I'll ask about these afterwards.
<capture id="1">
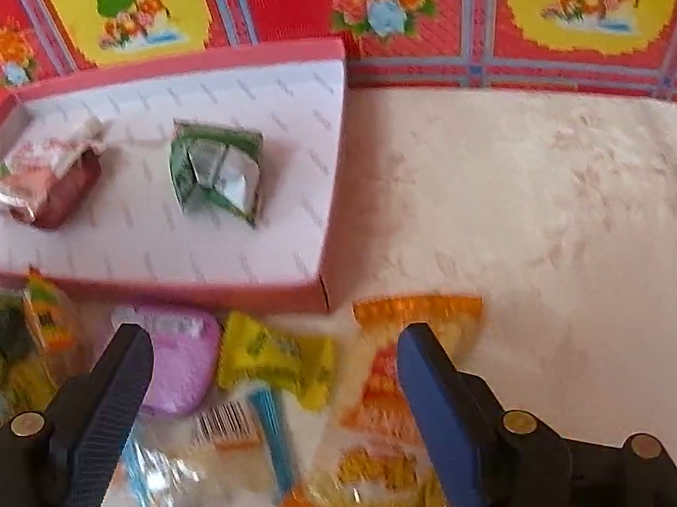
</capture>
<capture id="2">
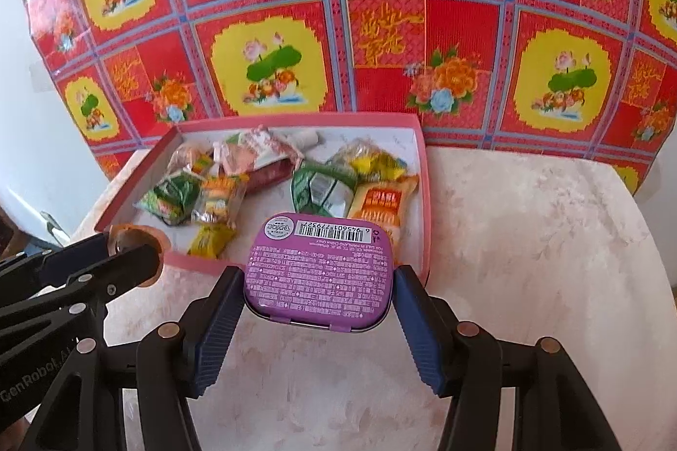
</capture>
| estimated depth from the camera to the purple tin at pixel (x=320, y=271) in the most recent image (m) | 0.109 |
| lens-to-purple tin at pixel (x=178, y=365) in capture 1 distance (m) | 0.172 |
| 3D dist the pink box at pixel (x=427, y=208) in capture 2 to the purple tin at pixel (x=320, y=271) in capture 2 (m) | 0.107 |
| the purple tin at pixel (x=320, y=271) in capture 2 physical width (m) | 0.057 |
